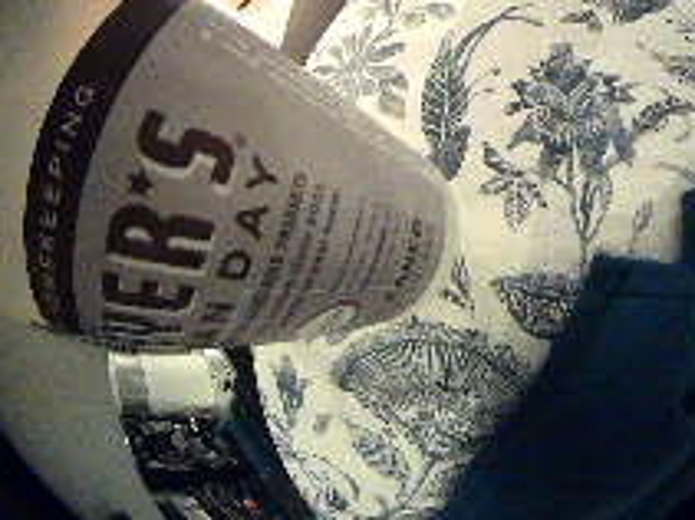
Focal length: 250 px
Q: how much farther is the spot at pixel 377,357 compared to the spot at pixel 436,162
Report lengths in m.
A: My estimate is 0.022 metres.
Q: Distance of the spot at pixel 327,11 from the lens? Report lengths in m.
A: Estimated at 1.560 metres.
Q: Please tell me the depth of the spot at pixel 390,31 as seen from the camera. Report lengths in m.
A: Approximately 0.148 metres.
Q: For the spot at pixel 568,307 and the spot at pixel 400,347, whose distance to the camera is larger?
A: The spot at pixel 400,347 is the farther one.
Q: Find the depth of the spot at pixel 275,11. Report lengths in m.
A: Around 2.127 metres.
